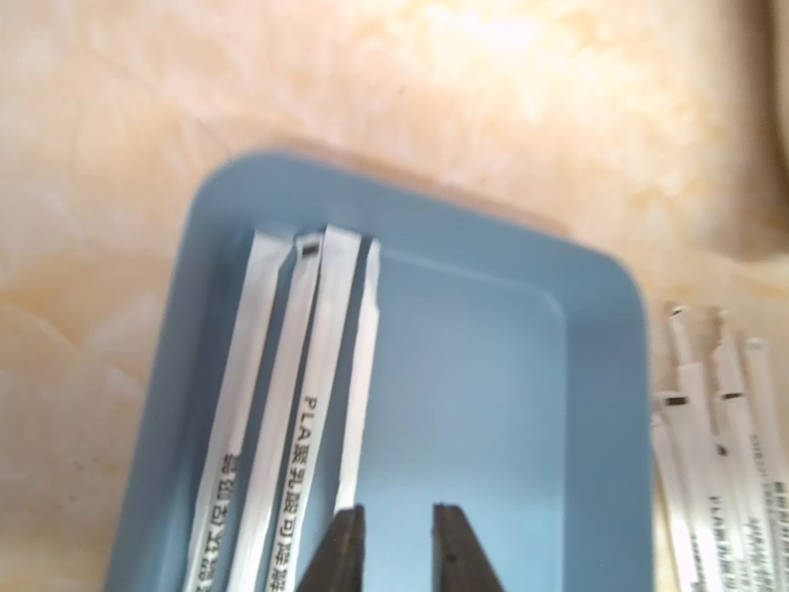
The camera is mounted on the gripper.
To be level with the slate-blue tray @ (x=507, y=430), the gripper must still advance 79 millimeters.
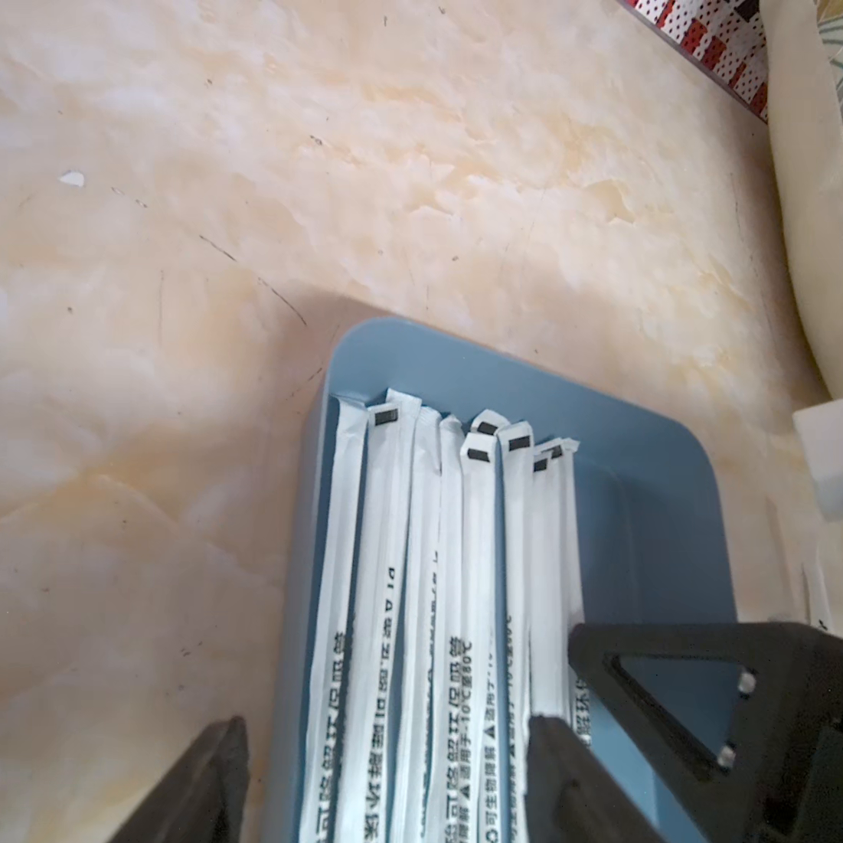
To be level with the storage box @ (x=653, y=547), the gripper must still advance 132 millimeters.
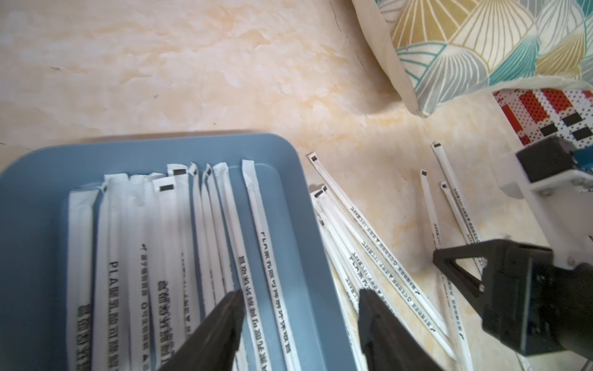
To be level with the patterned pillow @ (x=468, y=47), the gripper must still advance 169 millimeters.
